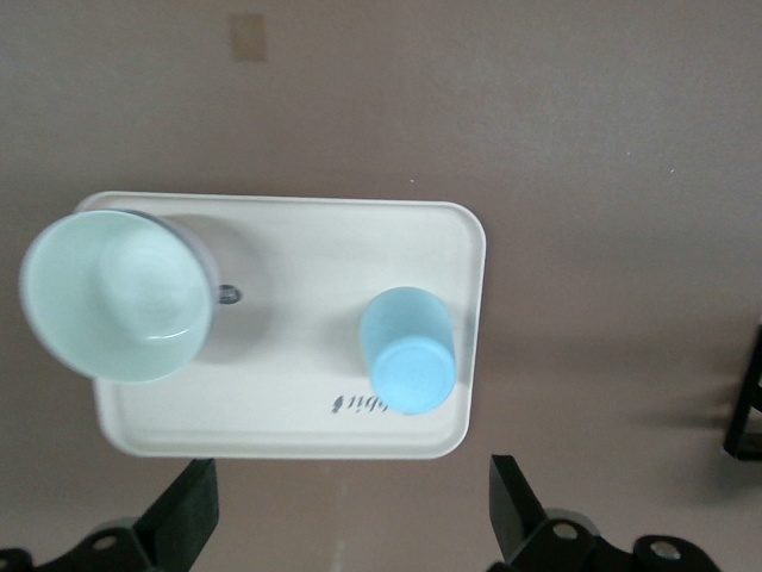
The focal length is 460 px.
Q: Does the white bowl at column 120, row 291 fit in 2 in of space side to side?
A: no
